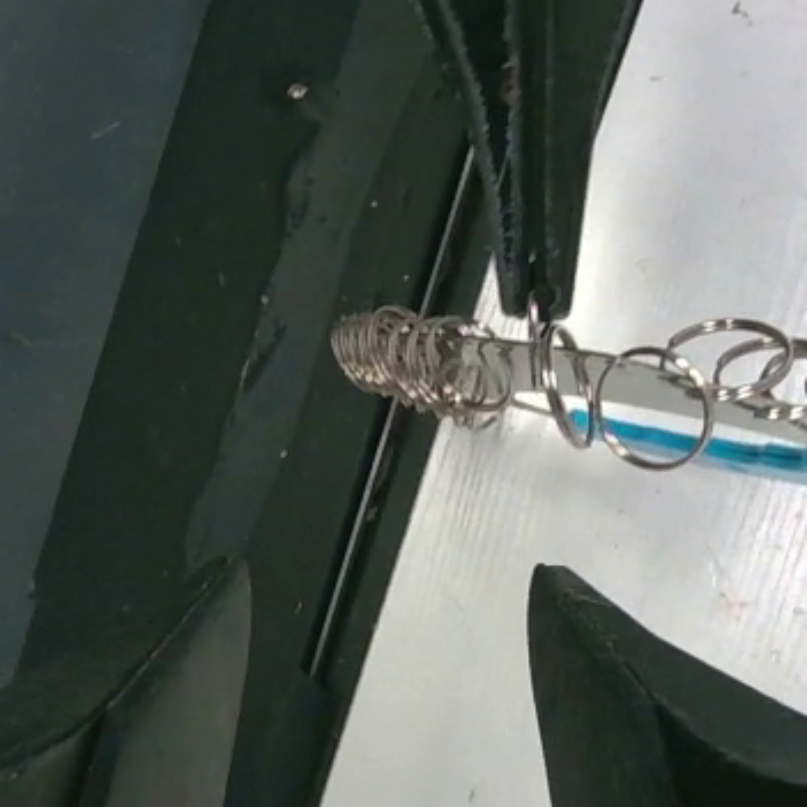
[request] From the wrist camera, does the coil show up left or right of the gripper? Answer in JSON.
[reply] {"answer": "right"}
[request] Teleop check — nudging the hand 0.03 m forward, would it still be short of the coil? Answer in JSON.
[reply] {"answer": true}
